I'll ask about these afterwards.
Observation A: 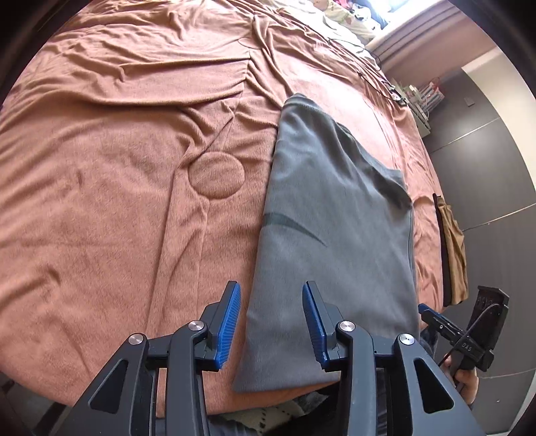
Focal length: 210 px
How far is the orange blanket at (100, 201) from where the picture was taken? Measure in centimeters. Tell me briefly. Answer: The z-distance from the camera to the orange blanket at (100, 201) is 13.1 cm.
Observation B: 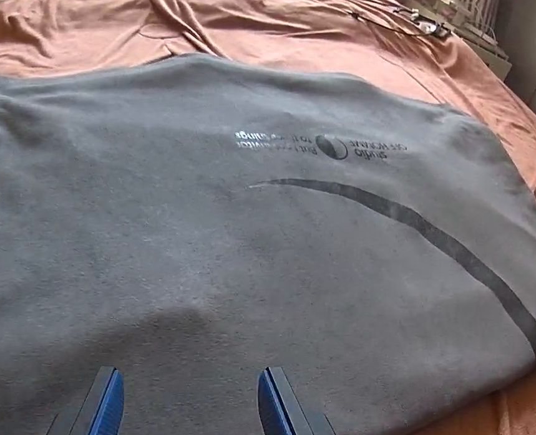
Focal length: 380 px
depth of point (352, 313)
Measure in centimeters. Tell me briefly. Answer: The z-distance from the camera to point (352, 313) is 20.3 cm.
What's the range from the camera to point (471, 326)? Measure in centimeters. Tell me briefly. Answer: Point (471, 326) appears at a camera distance of 22.5 cm.
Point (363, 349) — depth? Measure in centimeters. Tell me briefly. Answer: In this image, the depth of point (363, 349) is roughly 18.9 cm.
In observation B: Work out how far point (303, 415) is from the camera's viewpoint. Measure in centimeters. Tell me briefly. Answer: Measured from the camera, point (303, 415) is 9.0 cm away.
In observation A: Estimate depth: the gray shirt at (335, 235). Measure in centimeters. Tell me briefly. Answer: The camera is separated from the gray shirt at (335, 235) by 22.2 cm.
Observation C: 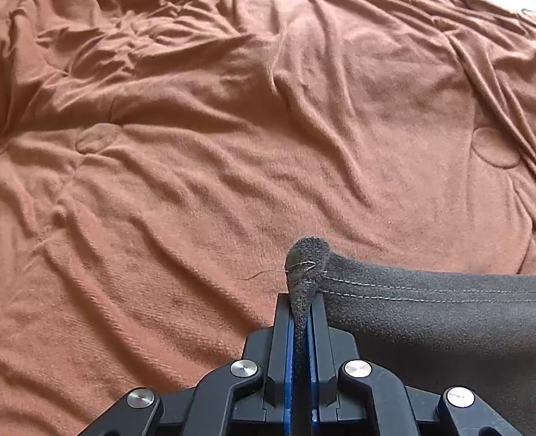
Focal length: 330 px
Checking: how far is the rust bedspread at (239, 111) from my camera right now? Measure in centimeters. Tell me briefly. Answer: The camera sees the rust bedspread at (239, 111) at a depth of 30.4 cm.
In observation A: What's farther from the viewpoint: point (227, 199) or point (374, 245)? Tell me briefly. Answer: As for point (227, 199) and point (374, 245), the farther away is point (374, 245).
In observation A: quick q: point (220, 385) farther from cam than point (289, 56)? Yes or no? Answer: No.
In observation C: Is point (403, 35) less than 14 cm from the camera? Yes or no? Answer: No.
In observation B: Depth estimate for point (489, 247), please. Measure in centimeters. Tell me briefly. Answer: Looking through the camera, point (489, 247) is about 29.0 cm away.
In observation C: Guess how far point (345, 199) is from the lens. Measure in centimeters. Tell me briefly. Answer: Point (345, 199) sits 23.9 cm from the camera.
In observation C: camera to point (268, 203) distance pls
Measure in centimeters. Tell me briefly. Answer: The camera sees point (268, 203) at a depth of 24.2 cm.
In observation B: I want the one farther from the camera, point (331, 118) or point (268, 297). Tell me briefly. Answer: Of the two, point (331, 118) and point (268, 297), the farther is point (331, 118).
